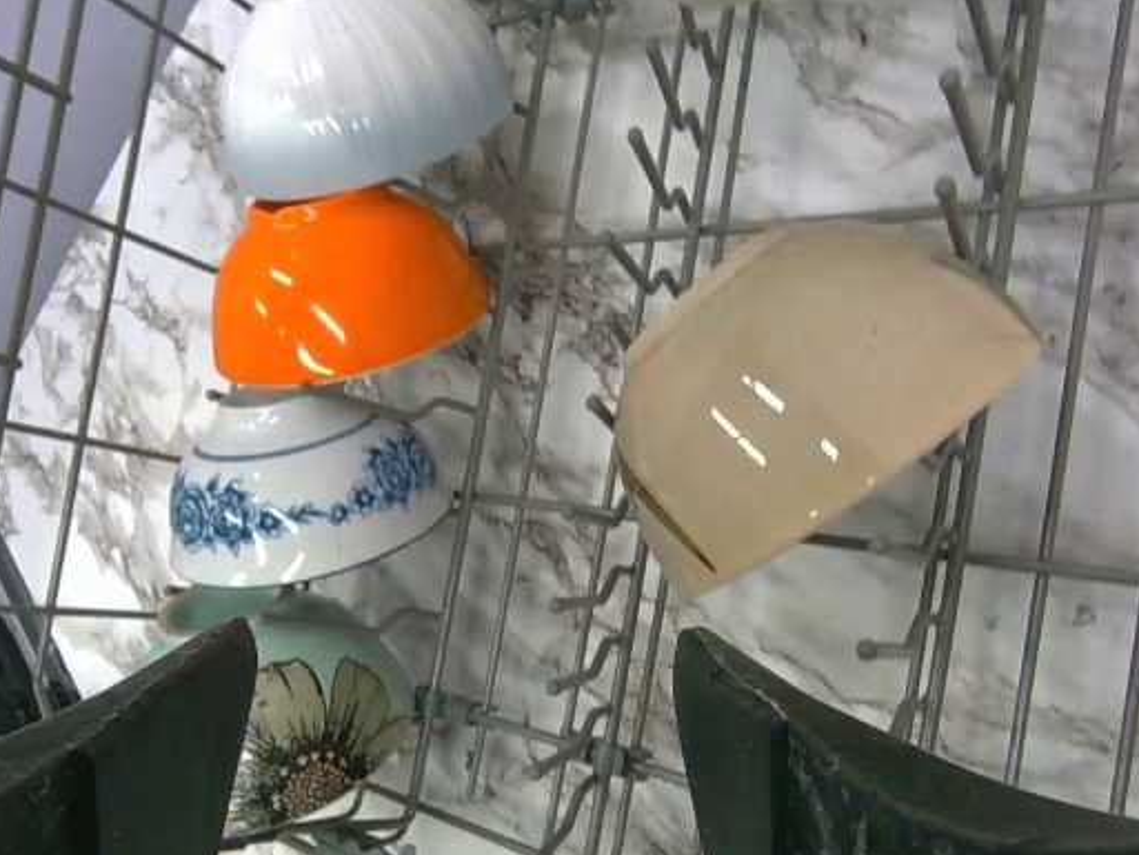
Width of the orange bowl at (340,287) please. I need it in mm. -> 67 millimeters.
Checking: how far is the orange bowl at (340,287) from my camera right now in mm? -> 315 millimeters.
What's the camera's distance to the beige bowl at (838,347) in mm? -> 194 millimeters.
